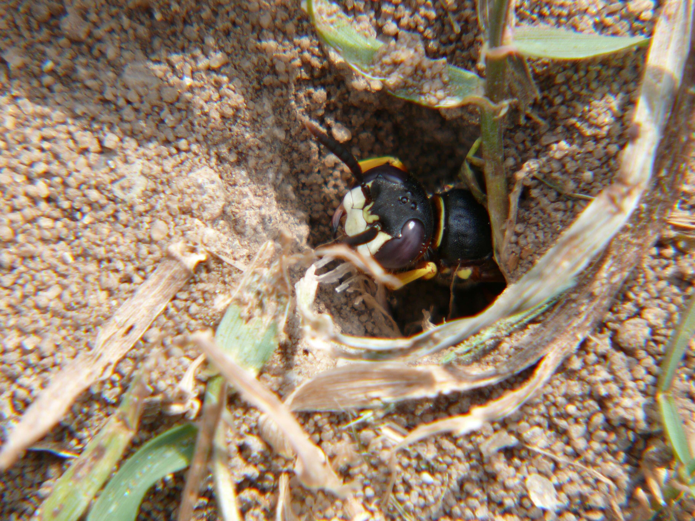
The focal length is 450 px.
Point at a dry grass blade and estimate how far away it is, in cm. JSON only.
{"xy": [404, 380], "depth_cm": 1.9}
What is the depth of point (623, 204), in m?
0.018
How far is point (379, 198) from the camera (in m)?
0.028
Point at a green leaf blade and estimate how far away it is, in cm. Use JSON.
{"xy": [567, 42], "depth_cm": 2.0}
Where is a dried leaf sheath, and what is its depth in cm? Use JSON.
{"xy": [280, 415], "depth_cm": 1.7}
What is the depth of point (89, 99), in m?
0.020
